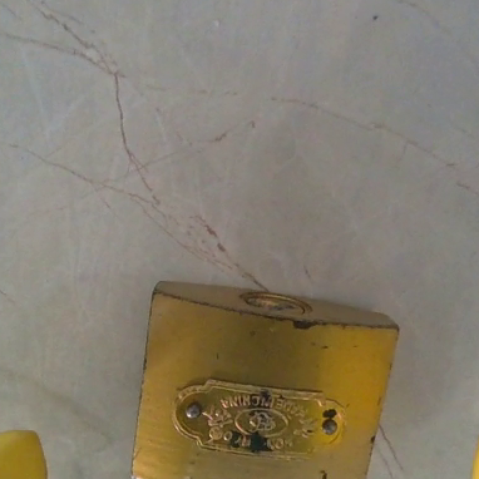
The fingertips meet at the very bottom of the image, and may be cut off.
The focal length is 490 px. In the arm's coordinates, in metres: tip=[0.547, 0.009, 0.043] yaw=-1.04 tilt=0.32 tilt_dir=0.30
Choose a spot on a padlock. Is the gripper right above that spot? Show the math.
Padlock: pixel (266, 383)
Spot straight below the gripper: (258, 451)
Offset right in the picture ~ 0.001 m
Offset up in the picture ~ 0.013 m
Picture right, in the arm's axes = (cos(yaw), sin(yaw)) = (cos(-1.04), sin(-1.04)) = (0.506, -0.862)
Picture up, in the arm's axes = (-sin(yaw), cos(yaw)) = (0.862, 0.506)
Move = offset right * picture right + offset up * picture up = 0.001 * (0.506, -0.862) + 0.013 * (0.862, 0.506) = (0.012, 0.006) m
New position = tip + move = (0.547, 0.009) + (0.012, 0.006) = (0.559, 0.015) m
Distance to move = sqrt(0.012**2 + 0.006**2) = 0.013 m
Lined up (within 0.02 m)? 0.013 < 0.02, so yes
